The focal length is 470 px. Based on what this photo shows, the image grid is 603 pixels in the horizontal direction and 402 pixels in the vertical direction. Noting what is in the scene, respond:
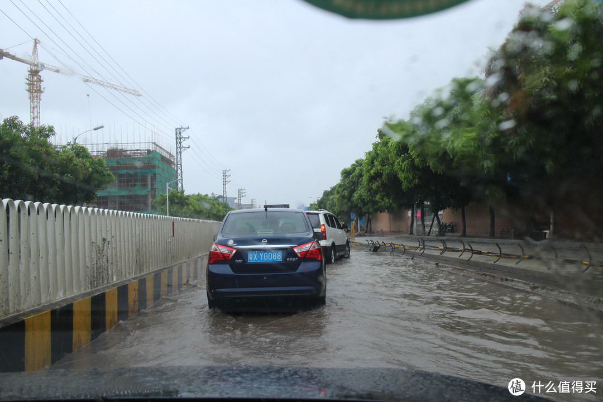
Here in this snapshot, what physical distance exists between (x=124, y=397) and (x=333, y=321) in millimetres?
4216

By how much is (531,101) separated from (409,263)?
6393 mm

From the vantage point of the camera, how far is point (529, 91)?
8.61 m

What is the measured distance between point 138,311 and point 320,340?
3.04 meters

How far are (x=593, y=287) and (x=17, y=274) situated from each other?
8267mm

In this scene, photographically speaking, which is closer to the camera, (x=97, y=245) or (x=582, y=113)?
(x=97, y=245)

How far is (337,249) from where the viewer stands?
14.6 meters

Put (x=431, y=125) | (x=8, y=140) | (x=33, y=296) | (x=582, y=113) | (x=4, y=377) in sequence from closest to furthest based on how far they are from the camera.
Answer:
(x=4, y=377), (x=431, y=125), (x=33, y=296), (x=582, y=113), (x=8, y=140)

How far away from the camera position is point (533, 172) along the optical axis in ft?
53.3

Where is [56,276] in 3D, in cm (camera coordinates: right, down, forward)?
(-248, 76, 470)

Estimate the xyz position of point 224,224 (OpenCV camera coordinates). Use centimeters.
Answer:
(-109, 34, 658)

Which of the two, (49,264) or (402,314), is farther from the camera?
(402,314)

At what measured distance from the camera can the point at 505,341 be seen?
4781mm

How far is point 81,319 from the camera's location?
4.72 m

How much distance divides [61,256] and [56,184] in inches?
910

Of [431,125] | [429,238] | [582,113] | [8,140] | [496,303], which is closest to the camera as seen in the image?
[431,125]

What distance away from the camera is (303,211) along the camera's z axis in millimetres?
7074

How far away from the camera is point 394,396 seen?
5.60 ft

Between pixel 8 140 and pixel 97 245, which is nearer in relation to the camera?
pixel 97 245

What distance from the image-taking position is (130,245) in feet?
23.1

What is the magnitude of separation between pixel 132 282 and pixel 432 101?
4.76m

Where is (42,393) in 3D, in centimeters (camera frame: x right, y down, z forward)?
(-99, 74, 178)

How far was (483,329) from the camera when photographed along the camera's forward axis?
17.6 feet
